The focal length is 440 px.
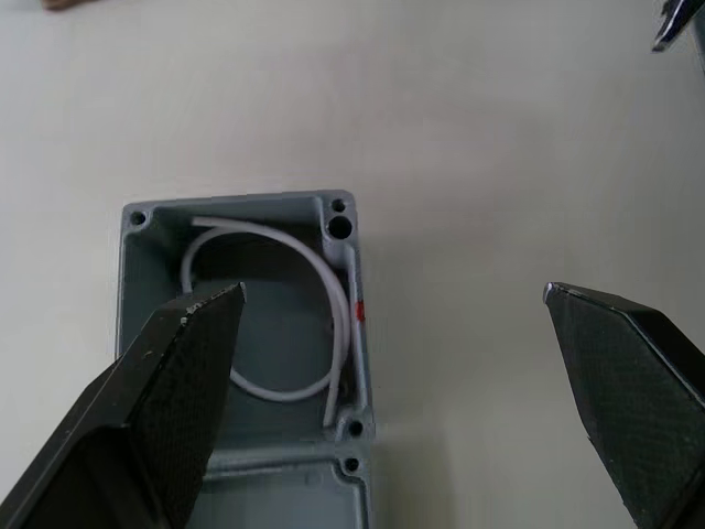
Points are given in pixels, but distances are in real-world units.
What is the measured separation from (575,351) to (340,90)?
0.151m

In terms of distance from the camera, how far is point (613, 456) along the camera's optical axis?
0.075 metres

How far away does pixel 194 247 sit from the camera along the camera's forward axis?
0.505ft

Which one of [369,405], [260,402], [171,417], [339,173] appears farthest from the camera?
[339,173]

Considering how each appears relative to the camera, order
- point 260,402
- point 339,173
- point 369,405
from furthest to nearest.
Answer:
point 339,173 > point 260,402 > point 369,405

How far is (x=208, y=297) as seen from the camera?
0.275 feet

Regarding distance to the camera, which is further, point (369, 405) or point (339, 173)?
point (339, 173)

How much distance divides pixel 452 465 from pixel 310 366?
61 millimetres

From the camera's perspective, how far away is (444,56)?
198mm

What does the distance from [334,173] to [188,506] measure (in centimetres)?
13.9

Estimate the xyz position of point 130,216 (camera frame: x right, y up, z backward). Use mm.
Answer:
(-67, 14, -130)

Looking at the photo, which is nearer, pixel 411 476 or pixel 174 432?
pixel 174 432

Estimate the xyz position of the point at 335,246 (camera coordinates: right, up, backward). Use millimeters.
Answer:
(-6, 5, -133)

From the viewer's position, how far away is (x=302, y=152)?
186 mm

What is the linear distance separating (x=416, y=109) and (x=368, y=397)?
0.421 feet

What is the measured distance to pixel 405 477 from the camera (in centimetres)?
15.2

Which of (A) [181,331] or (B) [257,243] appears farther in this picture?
(B) [257,243]

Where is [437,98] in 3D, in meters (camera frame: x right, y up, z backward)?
(0.038, 0.074, -0.193)

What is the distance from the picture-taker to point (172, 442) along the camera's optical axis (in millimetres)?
64

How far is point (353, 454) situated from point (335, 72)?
0.521 ft

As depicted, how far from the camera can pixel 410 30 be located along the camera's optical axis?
201 millimetres

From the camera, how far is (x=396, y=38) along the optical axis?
0.657 feet

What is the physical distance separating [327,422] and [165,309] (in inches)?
3.56
